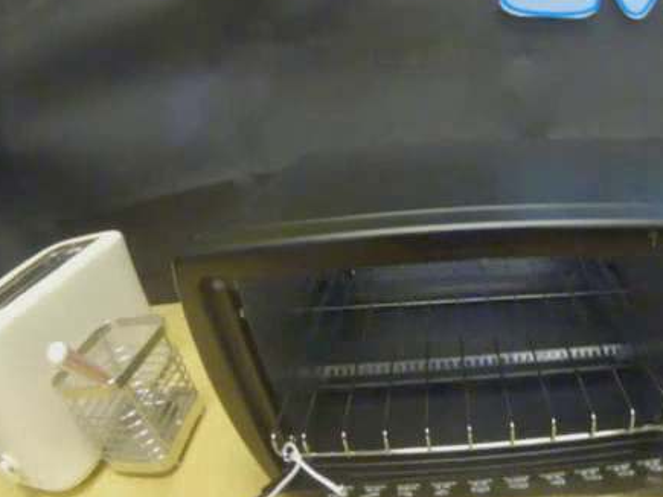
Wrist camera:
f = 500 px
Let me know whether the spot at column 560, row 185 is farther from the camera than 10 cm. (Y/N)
Y.
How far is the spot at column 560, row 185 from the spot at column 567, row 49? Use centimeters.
About 34 cm.
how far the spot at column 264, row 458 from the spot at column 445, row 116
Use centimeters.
Around 42 cm.
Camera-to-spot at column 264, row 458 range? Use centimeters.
About 29 cm.
